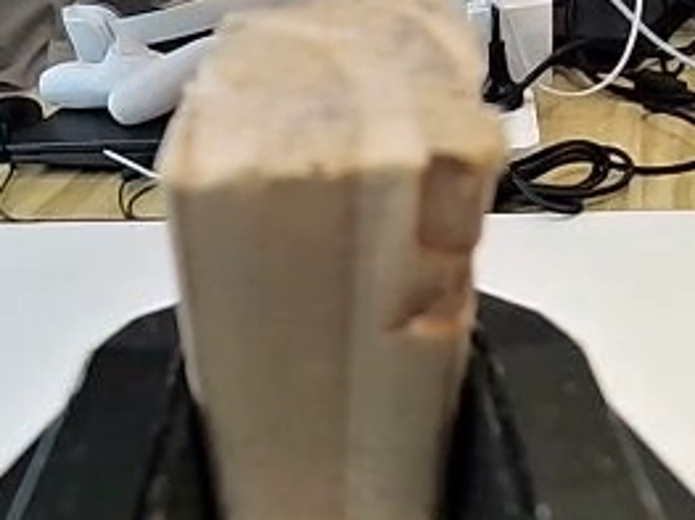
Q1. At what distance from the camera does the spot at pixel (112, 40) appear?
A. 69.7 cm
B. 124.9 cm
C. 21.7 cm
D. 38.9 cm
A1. A

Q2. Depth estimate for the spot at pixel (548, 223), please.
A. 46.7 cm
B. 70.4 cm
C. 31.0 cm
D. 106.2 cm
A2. A

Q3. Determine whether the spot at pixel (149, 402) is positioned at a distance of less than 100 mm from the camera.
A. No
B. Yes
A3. B

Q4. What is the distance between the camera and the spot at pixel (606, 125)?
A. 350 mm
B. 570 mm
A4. B

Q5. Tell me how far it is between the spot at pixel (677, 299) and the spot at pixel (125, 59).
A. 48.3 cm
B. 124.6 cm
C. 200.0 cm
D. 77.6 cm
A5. A

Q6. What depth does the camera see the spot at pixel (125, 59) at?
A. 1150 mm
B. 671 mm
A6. B

